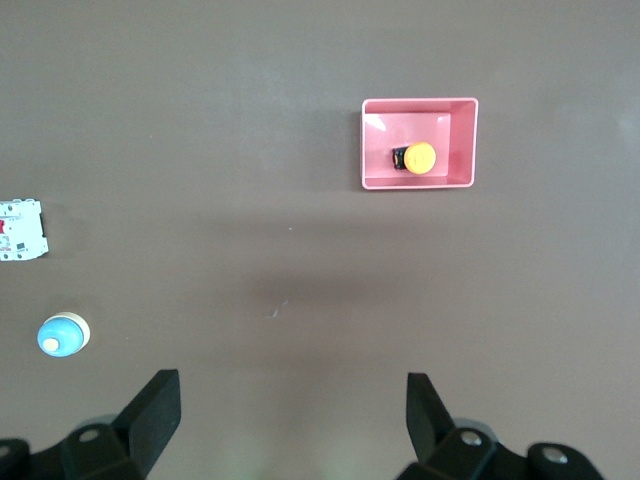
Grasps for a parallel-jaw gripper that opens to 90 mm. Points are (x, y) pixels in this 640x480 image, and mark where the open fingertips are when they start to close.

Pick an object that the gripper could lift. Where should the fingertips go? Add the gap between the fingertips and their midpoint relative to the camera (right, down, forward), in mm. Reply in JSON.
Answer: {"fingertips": [[47, 312], [87, 351]], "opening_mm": 81, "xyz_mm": [-382, 136, 574]}

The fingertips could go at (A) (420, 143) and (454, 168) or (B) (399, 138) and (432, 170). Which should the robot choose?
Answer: B

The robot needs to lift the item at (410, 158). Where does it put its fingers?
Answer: [[411, 180], [415, 134]]

